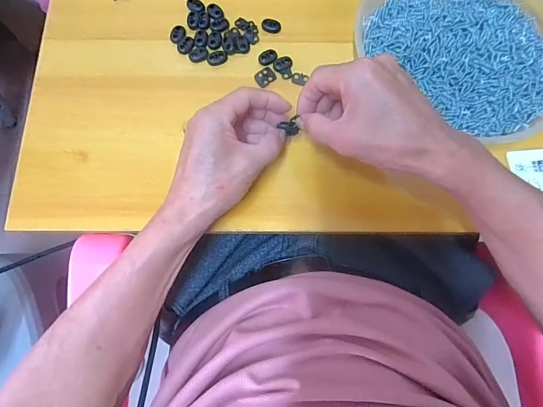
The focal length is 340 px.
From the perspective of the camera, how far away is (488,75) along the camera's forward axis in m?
0.344

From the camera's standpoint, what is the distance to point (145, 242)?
0.270 meters

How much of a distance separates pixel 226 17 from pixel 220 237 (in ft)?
0.822

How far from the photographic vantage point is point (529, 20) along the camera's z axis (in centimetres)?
38.0

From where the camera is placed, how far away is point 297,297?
0.288 metres

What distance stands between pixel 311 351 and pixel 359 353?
36mm

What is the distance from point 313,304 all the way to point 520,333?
0.223 metres

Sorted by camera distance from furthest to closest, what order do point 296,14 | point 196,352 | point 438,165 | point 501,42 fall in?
point 296,14
point 501,42
point 196,352
point 438,165

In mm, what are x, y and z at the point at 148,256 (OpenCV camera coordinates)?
(-96, 41, 266)

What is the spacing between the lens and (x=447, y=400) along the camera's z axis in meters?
0.246

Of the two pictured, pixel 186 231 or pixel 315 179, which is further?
pixel 315 179

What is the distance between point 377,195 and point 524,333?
0.194 m

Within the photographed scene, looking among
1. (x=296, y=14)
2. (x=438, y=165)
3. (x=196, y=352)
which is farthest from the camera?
(x=296, y=14)

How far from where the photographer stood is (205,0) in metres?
0.397

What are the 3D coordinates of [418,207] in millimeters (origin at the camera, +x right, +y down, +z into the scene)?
(150, 4, 352)

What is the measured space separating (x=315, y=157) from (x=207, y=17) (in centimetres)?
20.7

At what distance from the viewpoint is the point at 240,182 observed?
28.7cm

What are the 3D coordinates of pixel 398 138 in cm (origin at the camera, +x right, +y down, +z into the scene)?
(9.3, -4.8, 25.4)

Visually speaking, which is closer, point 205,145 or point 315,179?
point 205,145

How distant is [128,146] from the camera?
1.170ft

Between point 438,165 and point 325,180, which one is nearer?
point 438,165

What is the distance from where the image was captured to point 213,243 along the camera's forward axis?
0.357 m

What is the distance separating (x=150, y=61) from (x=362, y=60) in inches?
9.45
